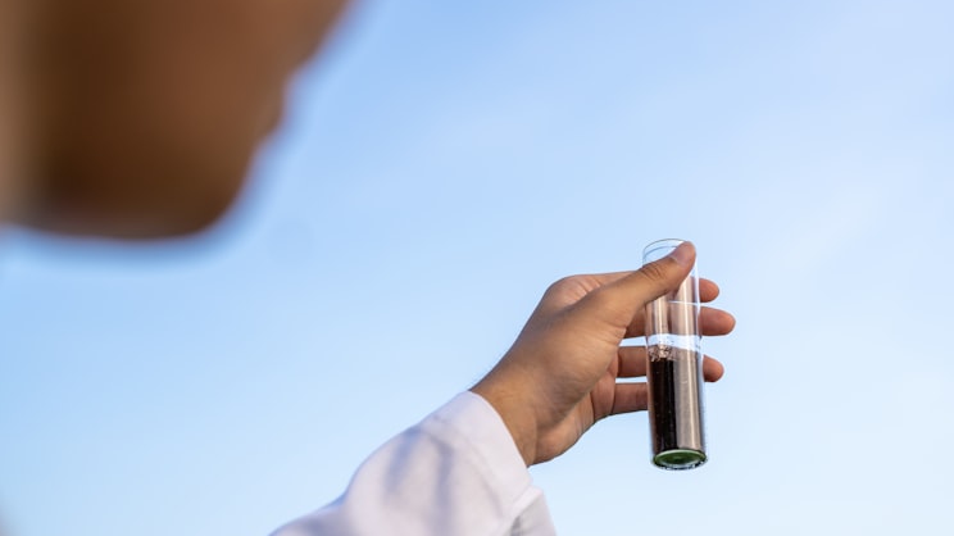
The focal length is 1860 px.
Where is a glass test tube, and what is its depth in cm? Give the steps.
Location: (675, 372)
Edge pixels: (669, 239), (680, 469)
Span in the image = sqrt((680 - 669)**2 + (469 - 239)**2) = 230 px
Physical span ~ 12.8 cm
Depth = focal length * physical span / span in the image = 1860 * 12.8 / 230 = 103.5 cm
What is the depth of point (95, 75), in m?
0.429
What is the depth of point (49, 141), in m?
0.431
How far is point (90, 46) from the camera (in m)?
0.428
